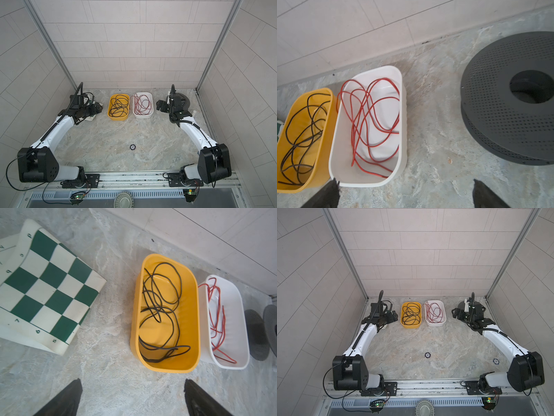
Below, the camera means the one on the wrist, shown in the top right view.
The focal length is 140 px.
How far forward must the end effector still travel before its fingertips draw even with the white bin at (363,184) in cm? Leave out the unit.
Answer:
10.3
How far forward must the end effector still travel before its fingertips draw even with the dark perforated spool at (536,125) in cm? Leave out the unit.
Answer:
9.6
What's the horizontal offset of the dark perforated spool at (536,125) from the tool tip in this view in cm?
Answer:
right by 18.0
How far left or right should I steer the arm to line up with the white bin at (363,184) in cm?
Answer:
left by 6.9
